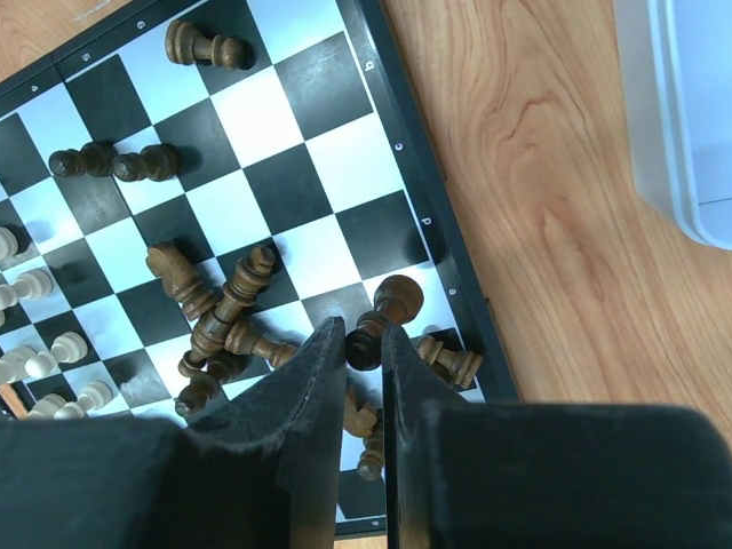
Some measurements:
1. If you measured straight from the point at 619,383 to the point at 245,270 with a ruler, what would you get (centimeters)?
Looks like 17.4 centimeters.
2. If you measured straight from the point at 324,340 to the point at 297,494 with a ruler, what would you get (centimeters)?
Looks like 5.5 centimeters.
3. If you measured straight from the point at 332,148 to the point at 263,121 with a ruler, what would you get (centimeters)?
Looks like 3.1 centimeters.
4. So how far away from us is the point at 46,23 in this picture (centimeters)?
It's about 23.1 centimeters away.
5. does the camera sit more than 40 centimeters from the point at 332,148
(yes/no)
no
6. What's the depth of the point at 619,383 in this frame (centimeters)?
Roughly 21.8 centimeters from the viewpoint.
